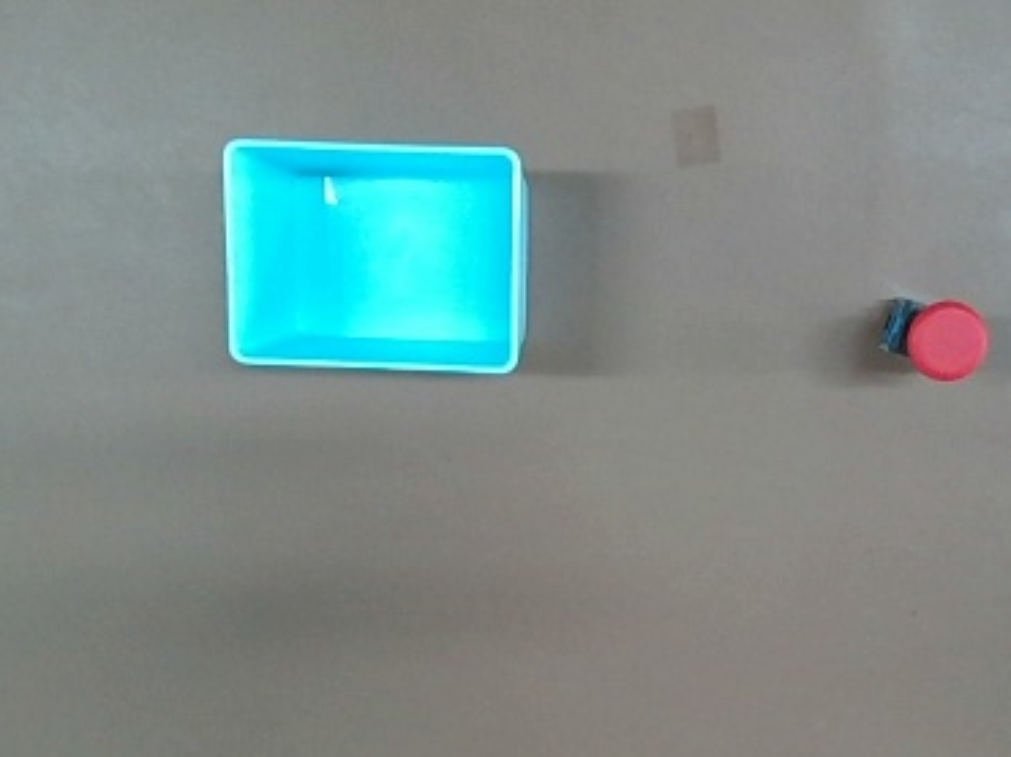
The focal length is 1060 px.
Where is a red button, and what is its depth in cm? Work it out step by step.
Position in the image: (949, 333)
Edge pixels: (920, 369), (978, 311)
Apparent span = √((978 - 920)² + (369 - 311)²) = 82 px
True span ≈ 3.9 cm
Distance from the camera = focal length × true span / apparent span = 1060 × 3.9 / 82 = 50.4 cm
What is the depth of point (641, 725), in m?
0.625
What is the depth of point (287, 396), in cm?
59.6
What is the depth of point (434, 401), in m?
0.595
